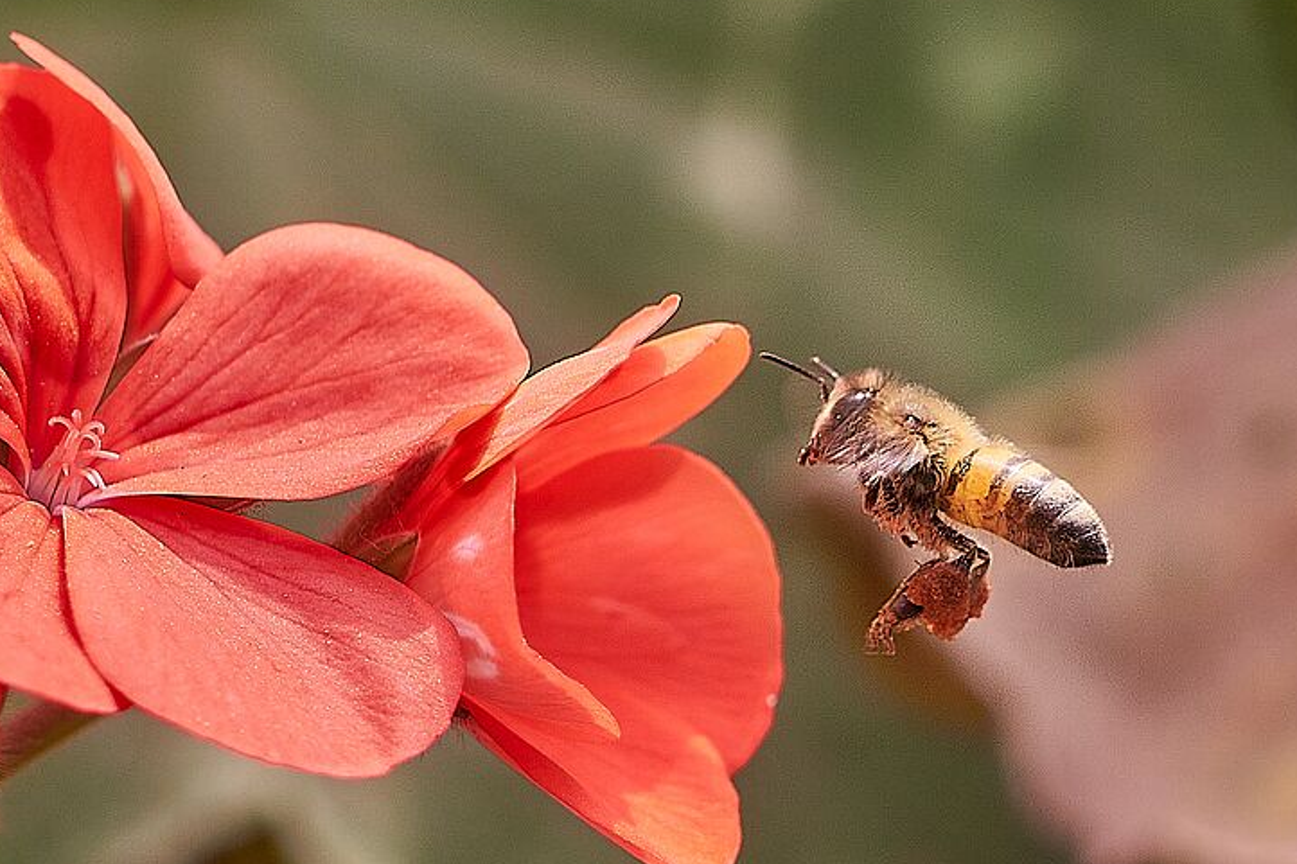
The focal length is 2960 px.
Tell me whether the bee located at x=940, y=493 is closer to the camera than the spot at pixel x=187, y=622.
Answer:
no
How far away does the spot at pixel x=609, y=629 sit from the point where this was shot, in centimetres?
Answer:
12.6 cm
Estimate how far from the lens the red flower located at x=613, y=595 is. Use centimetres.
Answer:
12.7 cm
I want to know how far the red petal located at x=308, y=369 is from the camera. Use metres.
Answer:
0.117 m
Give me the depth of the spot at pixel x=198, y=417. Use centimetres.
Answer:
11.6 cm
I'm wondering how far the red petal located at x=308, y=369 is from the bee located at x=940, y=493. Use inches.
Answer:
1.3 in
